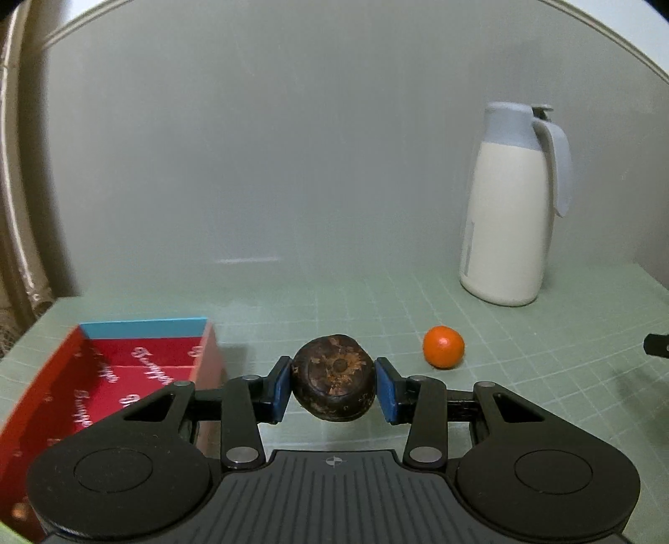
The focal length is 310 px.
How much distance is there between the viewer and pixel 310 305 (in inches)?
15.61

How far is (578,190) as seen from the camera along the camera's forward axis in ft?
1.42

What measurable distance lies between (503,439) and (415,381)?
0.04 m

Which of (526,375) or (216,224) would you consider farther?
(216,224)

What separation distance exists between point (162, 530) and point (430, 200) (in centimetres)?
47.8

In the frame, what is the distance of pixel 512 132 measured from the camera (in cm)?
29.0

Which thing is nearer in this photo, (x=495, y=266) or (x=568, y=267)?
(x=495, y=266)

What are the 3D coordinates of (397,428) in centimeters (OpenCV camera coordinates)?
(5.0, 11.0, 22.5)

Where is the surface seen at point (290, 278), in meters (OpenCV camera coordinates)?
(-0.069, -0.015, 0.490)

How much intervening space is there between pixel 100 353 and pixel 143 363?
0.188 feet

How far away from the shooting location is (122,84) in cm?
33.1

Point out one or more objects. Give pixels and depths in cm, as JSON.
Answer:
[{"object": "white jug", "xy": [508, 218], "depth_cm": 32.8}, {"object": "green gridded table", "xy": [335, 301], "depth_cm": 40.3}, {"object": "red box", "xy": [113, 377], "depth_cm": 25.9}]

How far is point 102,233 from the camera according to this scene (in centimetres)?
43.8

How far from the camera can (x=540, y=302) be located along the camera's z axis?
1.230ft

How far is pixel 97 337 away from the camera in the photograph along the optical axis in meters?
0.26

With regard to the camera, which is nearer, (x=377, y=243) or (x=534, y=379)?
(x=534, y=379)

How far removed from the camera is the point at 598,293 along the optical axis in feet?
1.26

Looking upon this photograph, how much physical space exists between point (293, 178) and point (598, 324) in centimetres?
48.4
